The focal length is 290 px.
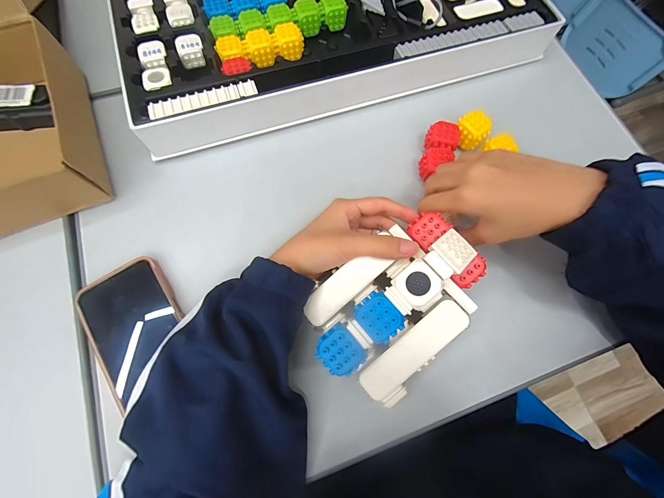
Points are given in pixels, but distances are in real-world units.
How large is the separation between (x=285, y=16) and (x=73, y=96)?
0.883 ft

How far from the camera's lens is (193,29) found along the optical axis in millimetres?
357

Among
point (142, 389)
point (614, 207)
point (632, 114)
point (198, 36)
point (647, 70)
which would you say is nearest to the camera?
point (614, 207)

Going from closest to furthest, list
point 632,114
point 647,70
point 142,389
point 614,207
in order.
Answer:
point 614,207
point 142,389
point 647,70
point 632,114

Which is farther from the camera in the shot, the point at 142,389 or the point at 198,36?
the point at 198,36

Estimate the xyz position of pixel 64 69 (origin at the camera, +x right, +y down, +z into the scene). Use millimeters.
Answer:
(-301, -201, 328)

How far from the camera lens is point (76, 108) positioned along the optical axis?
32.3 cm

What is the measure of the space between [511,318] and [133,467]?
1.176 ft

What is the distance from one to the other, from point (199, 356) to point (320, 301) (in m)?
0.11

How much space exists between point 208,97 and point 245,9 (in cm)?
15.8

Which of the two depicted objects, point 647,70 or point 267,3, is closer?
point 267,3

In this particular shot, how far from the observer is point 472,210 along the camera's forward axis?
25.6 centimetres

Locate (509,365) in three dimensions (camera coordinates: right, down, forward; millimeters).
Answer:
(182, 119, 299)

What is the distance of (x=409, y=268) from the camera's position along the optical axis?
0.23 m

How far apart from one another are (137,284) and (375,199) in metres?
0.27

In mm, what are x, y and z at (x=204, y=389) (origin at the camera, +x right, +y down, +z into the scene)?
(-96, 107, 221)

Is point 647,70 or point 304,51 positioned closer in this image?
point 304,51

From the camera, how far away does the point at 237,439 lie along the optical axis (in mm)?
222

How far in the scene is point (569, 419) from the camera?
874 millimetres

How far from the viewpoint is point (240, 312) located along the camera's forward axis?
24.1cm

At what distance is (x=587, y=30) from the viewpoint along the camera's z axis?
1166 millimetres

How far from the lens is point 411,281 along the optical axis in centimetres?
22.4

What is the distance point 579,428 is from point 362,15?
3.896 ft
